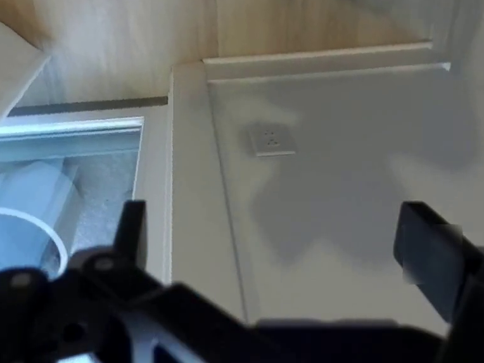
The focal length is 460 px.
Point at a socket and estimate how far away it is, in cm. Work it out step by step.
Pixel: (273, 141)
Opposite edges: (249, 139), (292, 139)
Apparent size = 292 − 249 = 43 px
Actual size ≈ 8.0 cm
Depth = focal length × actual size ÷ apparent size = 460 × 8.0 ÷ 43 = 85.6 cm
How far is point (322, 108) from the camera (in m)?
0.966
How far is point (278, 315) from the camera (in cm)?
51.5
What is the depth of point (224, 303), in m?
0.521
